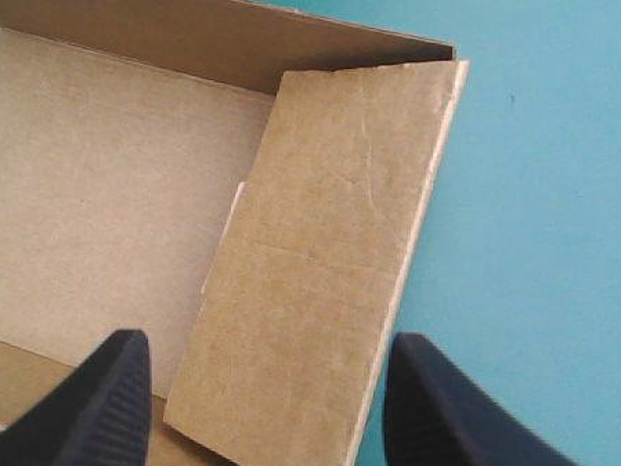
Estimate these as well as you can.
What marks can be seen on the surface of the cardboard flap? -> Faint creases and scuffs
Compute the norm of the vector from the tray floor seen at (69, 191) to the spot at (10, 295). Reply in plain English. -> Around 67 mm.
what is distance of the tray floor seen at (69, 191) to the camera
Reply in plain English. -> Somewhere near 388 mm.
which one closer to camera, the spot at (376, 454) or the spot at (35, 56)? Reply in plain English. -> Pretty sure it's the spot at (376, 454).
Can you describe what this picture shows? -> Two dark gripper fingers are near the flap of an open brown cardboard box on a blue-green surface.
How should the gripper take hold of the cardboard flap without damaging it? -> Close gently on its edge so the cardboard doesn't get crushed or bent.
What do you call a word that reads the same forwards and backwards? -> It is called a palindrome.
